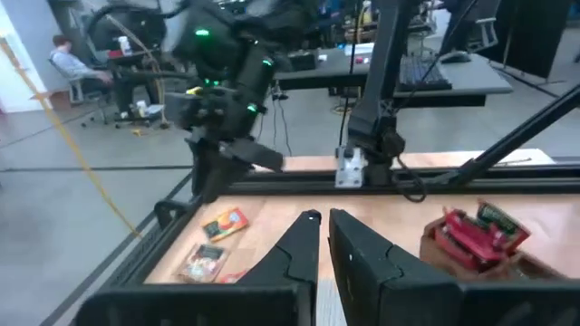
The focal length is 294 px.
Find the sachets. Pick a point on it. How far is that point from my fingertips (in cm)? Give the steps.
Where the fingertips would meet: pixel (319, 216), depth ≈ 11.0 cm
Sachets: pixel (222, 222), depth ≈ 55.3 cm
Ahead = object depth - fingertip depth = 55.3 - 11.0 = 44.3 cm
Right of the fingertips ≈ -14.2 cm
Down from the fingertips ≈ 8.8 cm
Distance = sqrt(ahead^2 + right^2 + down^2) = sqrt(44.3^2 + (-14.2)^2 + 8.8^2) = 47.3 cm
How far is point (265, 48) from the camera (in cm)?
34.7
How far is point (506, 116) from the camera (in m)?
2.975
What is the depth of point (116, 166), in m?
3.092
